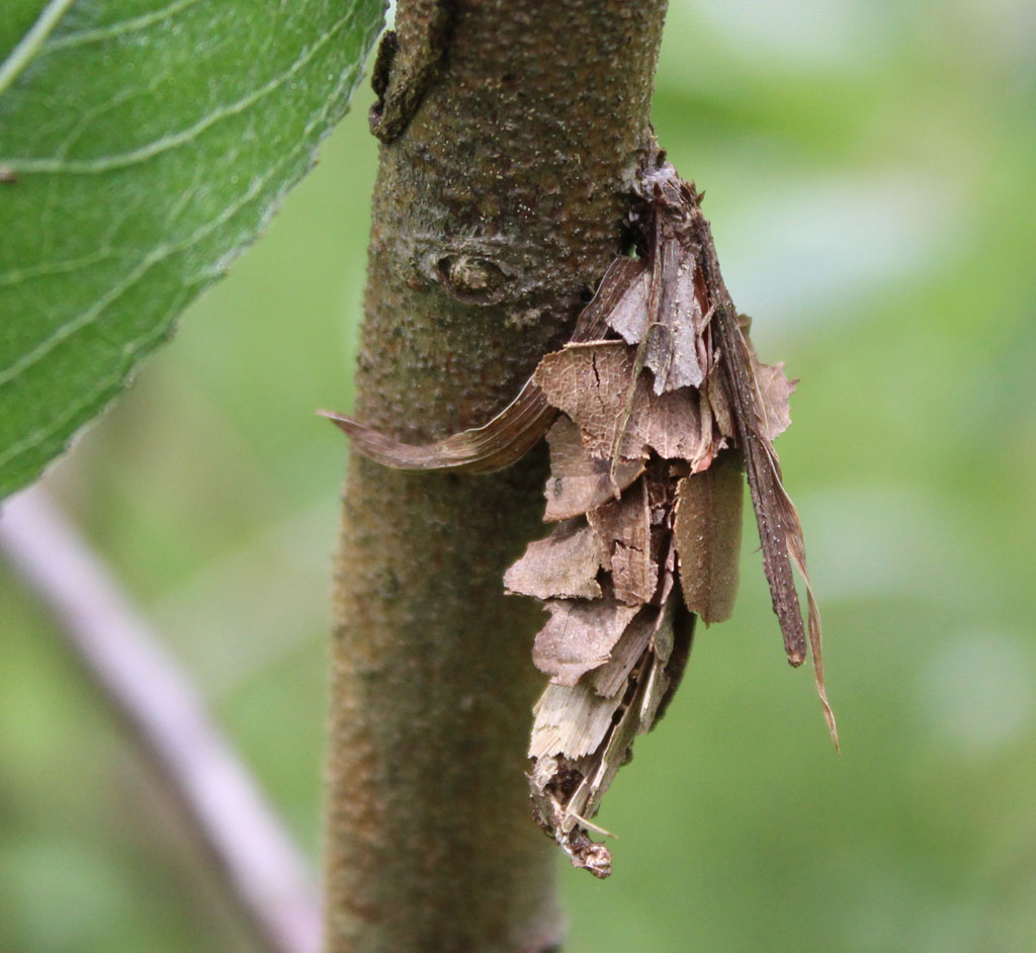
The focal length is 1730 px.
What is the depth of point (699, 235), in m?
0.088
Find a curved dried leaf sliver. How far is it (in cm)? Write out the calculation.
Pixel: (507, 422)
Edge pixels: (395, 468), (643, 269)
Span in pixels = sqrt((643 - 395)^2 + (468 - 269)^2) = 318 px
Real span ≈ 1.6 cm
Depth = focal length * real span / span in pixels = 1730 * 1.6 / 318 = 8.7 cm
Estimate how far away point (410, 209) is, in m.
0.086
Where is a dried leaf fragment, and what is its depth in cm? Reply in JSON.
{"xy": [619, 403], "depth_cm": 8.6}
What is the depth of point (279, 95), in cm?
8.7
